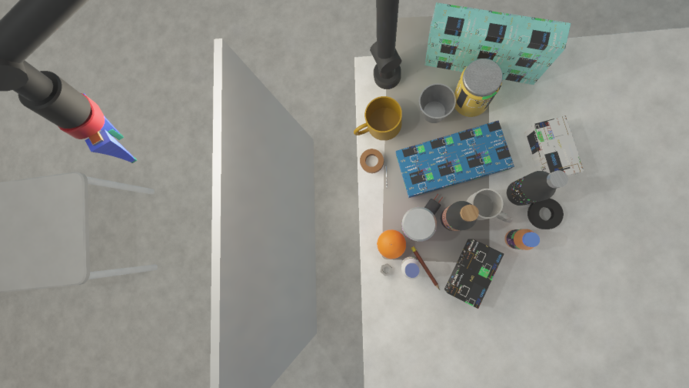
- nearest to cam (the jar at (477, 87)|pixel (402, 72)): The jar at (477, 87).
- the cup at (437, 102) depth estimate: 0.965 m.
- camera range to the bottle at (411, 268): 0.812 m.
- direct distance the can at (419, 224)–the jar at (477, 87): 0.310 m.
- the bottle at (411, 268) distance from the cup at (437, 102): 0.418 m.
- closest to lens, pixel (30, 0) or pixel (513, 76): Pixel (30, 0).
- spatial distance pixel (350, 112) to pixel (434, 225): 1.160 m.
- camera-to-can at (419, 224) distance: 0.836 m.
